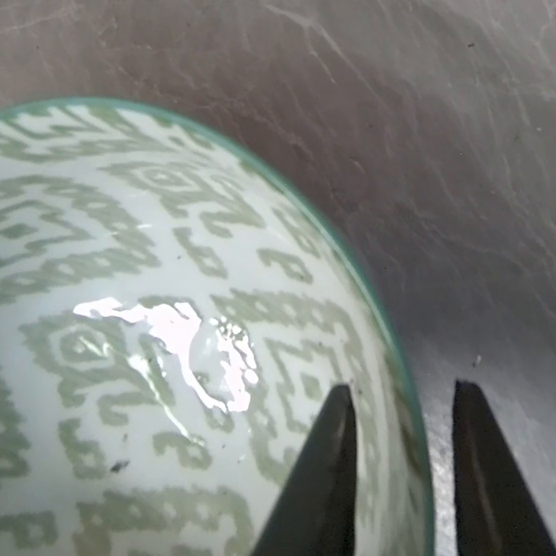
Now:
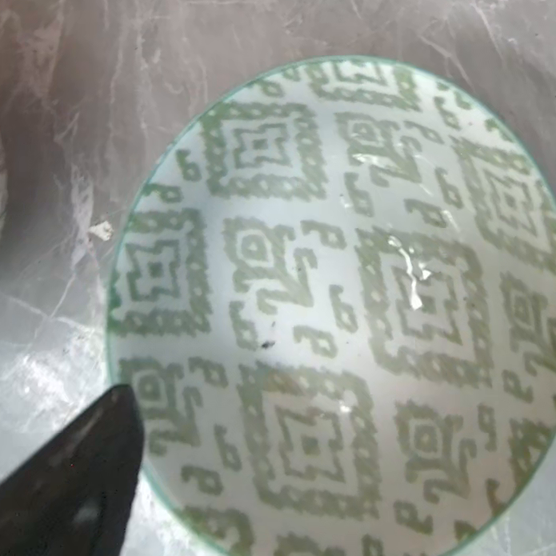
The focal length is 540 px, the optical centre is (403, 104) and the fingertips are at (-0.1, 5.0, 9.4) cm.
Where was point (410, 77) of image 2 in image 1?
[118, 116]
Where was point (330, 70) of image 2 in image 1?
[9, 130]
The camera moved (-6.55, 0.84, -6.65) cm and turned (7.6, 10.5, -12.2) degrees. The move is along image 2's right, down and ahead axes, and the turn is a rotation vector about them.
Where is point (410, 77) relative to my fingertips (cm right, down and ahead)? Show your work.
Match in image 1: (118, 116)
Lens distortion: small
With the camera's turn undone = (118, 116) rotated by (-7.6, -10.5, 12.2) degrees = (-28, 114)
Shift in x = -28 - 410 = -438 px
Pixels from centre = -28 - 403 = -431 px
Depth = (focal length * move right - pixels from centre * move ahead) / shift = (540 * (-6.55) - (-431) * (-6.65)) / (-438) = (-3537 - 2866.15) / (-438) = -6403.15 / (-438) = 14.6 cm
Right of the camera = (x - centre x) * depth / focal length = (410 - 403) * 14.6 / 540 = 0.2 cm
Down from the camera = (y - centre y) * depth / focal length = (77 - 104) * 14.6 / 540 = -0.7 cm
From the fingertips = (right, down, depth) - fingertips = (0.2, -0.7, 14.6) - (-0.1, 5.0, 9.4) = (0.3, -5.7, 5.2) cm
Between the fingers? no
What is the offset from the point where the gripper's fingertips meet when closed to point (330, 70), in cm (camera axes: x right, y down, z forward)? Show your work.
Match in image 1: (9, 130)
Lens distortion: small
With the camera's turn undone = (9, 130) rotated by (-7.6, -10.5, 12.2) degrees = (-175, 102)
Shift in x = -175 - 330 = -505 px
Pixels from centre = -175 - 403 = -578 px
Depth = (focal length * move right - pixels from centre * move ahead) / shift = (540 * (-6.55) - (-578) * (-6.65)) / (-505) = (-3537 - 3843.7) / (-505) = -7380.7 / (-505) = 14.6 cm
Right of the camera = (x - centre x) * depth / focal length = (330 - 403) * 14.6 / 540 = -2.0 cm
Down from the camera = (y - centre y) * depth / focal length = (70 - 104) * 14.6 / 540 = -0.9 cm
From the fingertips = (right, down, depth) - fingertips = (-2.0, -0.9, 14.6) - (-0.1, 5.0, 9.4) = (-1.9, -5.9, 5.2) cm
Between the fingers? no
